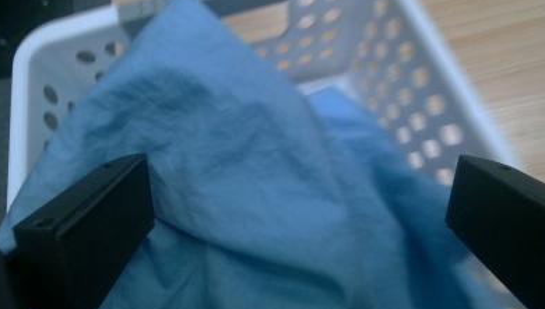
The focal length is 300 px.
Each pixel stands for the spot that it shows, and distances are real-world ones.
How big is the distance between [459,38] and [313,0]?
123 millimetres

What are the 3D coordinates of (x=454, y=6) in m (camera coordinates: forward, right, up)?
(0.218, 0.133, 0.108)

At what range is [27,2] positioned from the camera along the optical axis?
1.085 m

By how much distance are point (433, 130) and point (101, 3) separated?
1.296m

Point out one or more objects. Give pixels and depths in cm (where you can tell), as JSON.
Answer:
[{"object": "blue cloth", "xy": [255, 193]}, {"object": "white perforated basket", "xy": [422, 88], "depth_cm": 13.1}]

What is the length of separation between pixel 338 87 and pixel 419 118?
0.238ft

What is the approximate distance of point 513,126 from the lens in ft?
0.607

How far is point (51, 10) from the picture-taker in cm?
106.8

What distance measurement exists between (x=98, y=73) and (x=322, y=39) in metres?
0.123

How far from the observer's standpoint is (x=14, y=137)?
116 mm

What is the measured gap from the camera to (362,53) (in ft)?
0.583

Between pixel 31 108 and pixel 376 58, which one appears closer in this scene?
pixel 31 108

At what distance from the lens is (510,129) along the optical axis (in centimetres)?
18.4

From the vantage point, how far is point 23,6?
1.079 meters

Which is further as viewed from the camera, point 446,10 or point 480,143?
point 446,10

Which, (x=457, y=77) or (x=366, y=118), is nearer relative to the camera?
(x=457, y=77)

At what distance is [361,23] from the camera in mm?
166

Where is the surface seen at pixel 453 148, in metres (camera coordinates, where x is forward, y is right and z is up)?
(0.122, 0.073, 0.002)
